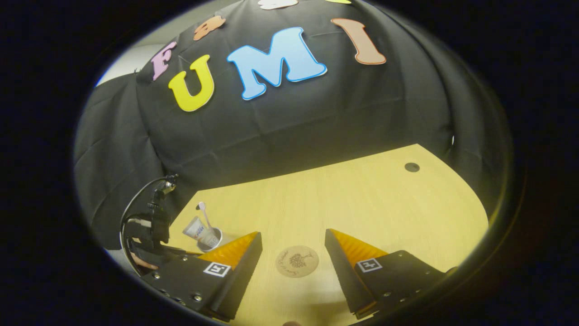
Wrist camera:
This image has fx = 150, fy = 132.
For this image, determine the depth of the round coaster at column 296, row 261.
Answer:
I'd say 23.9 cm.
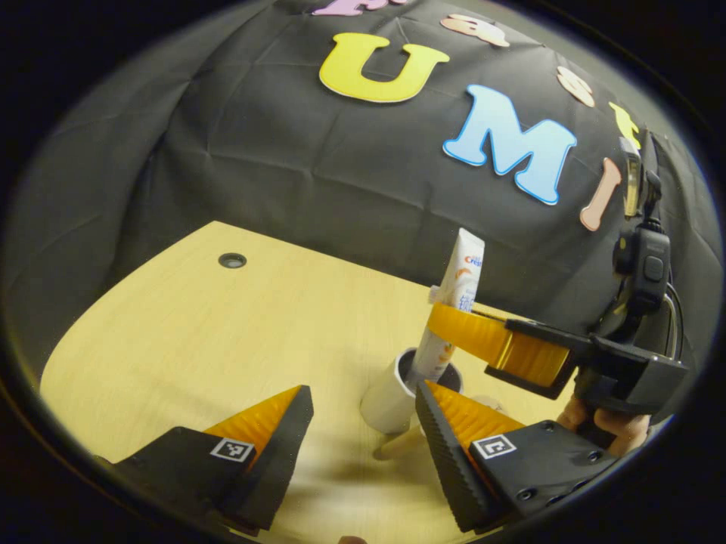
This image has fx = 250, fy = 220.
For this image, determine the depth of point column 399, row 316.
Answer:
I'd say 44.5 cm.
